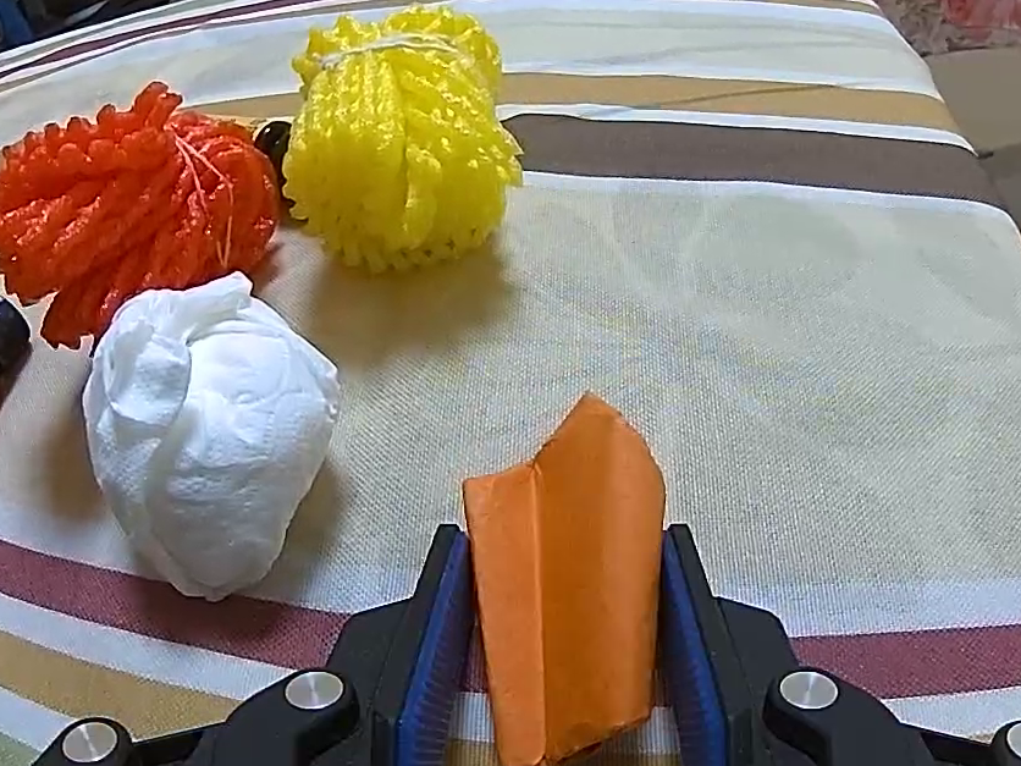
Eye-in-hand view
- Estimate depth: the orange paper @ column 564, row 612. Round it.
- 4 inches.
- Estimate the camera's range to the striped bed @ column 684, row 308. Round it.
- 7 inches.
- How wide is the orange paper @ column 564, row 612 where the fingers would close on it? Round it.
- 1 inch.
